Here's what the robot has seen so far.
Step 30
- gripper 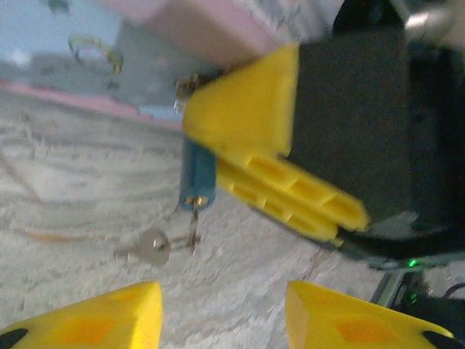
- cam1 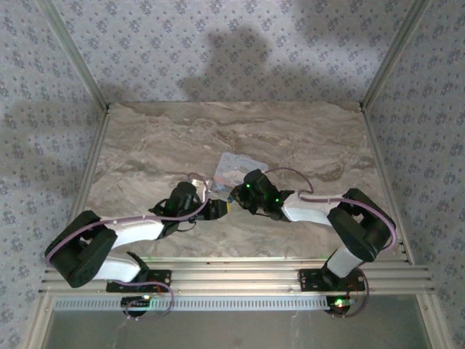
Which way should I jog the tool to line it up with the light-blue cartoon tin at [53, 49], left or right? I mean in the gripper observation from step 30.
Pretty sure it's left.
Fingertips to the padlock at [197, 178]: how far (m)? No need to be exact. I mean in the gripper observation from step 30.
0.04 m away.
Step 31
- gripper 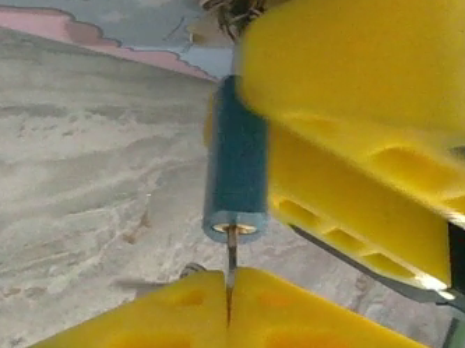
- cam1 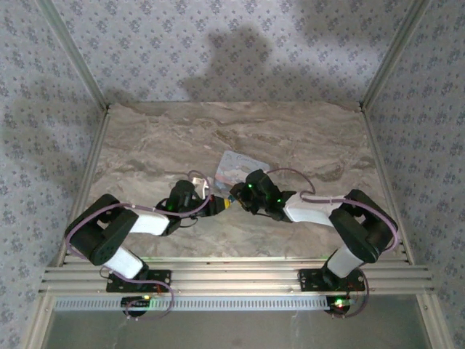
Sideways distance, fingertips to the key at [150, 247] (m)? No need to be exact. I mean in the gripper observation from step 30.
0.03 m left, more or less.
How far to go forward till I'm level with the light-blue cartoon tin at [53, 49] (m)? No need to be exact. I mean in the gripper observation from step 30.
Approx. 0.03 m.
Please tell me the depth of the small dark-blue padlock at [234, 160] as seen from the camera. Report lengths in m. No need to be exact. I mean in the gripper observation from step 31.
0.09 m.
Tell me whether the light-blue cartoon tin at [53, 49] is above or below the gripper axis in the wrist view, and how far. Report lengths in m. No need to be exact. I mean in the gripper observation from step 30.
Shift 0.07 m up to line up.
